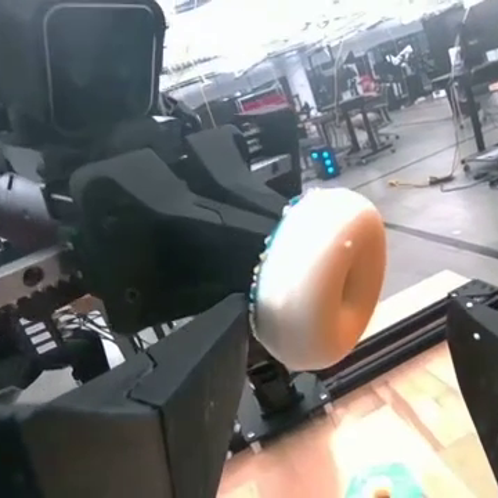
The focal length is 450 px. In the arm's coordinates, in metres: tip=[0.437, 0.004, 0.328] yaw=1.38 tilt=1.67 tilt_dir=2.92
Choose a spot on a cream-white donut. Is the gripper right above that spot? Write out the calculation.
Cream-white donut: at (318, 281)
Going straight down, the gripper lands at: (353, 321)
Offset right in the picture: about -0.004 m
Offset up in the picture: about -0.001 m
Picture right, in the arm's axes = (cos(yaw), sin(yaw)) = (cos(1.38), sin(1.38)) = (0.190, 0.982)
Picture up, in the arm's axes = (-sin(yaw), cos(yaw)) = (-0.982, 0.190)
Move = offset right * picture right + offset up * picture up = -0.004 * (0.190, 0.982) + (-0.001) * (-0.982, 0.190) = (0.000, -0.004) m
Goal = tip + move = (0.437, 0.004) + (0.000, -0.004) = (0.437, 0.000) m
Distance to move = sqrt(0.000^2 + (-0.004)^2) = 0.004 m
Lined up (within 0.02 m)? 0.004 < 0.02, so yes
